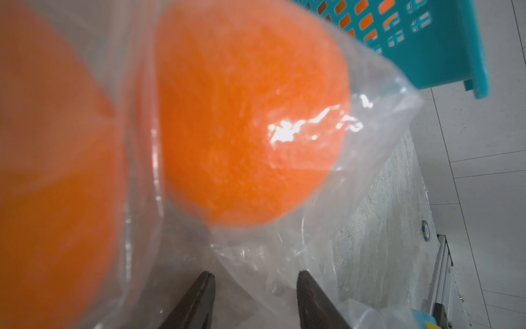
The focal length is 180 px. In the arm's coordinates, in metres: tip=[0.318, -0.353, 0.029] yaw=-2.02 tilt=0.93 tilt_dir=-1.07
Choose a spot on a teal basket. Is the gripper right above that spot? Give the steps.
Teal basket: at (424, 33)
Going straight down, the gripper lands at: (235, 266)
Offset right in the picture: about 0.070 m
Offset up in the picture: about 0.127 m
Picture right, in the arm's axes = (cos(yaw), sin(yaw)) = (cos(-2.02), sin(-2.02)) = (-0.434, -0.901)
Picture up, in the arm's axes = (-sin(yaw), cos(yaw)) = (0.901, -0.434)
Move = offset right * picture right + offset up * picture up = 0.070 * (-0.434, -0.901) + 0.127 * (0.901, -0.434) = (0.084, -0.118) m
Target = tip + move = (0.318, -0.353) + (0.084, -0.118) = (0.402, -0.471) m
Distance to move = sqrt(0.084^2 + (-0.118)^2) = 0.145 m
Lined up (within 0.02 m)? 0.145 >= 0.02, so no
